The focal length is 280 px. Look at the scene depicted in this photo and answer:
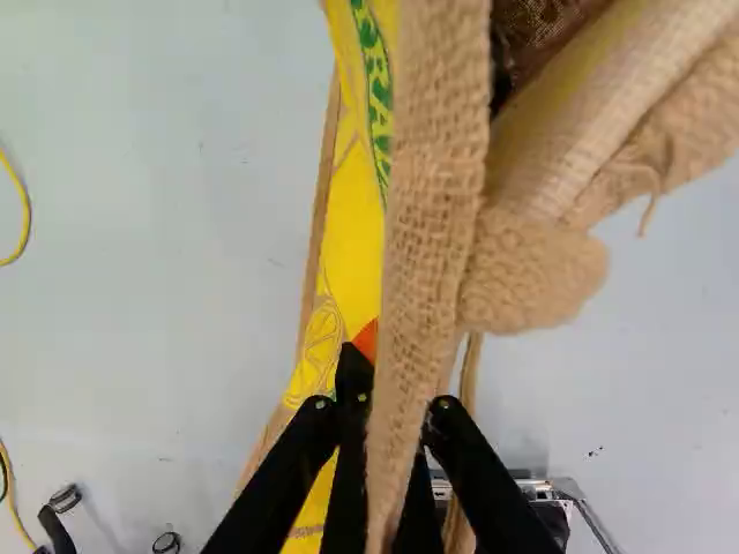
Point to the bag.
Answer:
(349,247)

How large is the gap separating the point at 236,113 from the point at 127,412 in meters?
0.850

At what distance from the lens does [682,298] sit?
610 mm

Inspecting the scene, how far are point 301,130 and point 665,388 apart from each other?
1.049m

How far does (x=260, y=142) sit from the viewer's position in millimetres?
611

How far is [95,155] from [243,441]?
0.813m

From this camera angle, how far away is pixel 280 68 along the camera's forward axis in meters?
0.580

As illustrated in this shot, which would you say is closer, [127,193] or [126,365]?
[127,193]

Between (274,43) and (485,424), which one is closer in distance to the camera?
(274,43)

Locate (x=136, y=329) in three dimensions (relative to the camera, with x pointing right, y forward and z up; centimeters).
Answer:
(-63.7, 71.3, -10.6)

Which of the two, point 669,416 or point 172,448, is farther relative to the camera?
point 172,448

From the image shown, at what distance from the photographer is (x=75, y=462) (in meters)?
0.802

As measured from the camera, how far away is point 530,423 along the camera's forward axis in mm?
684

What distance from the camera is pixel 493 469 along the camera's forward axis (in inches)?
3.78

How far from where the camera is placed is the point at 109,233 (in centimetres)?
67.1

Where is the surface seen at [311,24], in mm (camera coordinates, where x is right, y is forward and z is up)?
(-142, 559, 552)

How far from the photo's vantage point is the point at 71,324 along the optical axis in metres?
0.724

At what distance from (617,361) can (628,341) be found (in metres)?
0.056
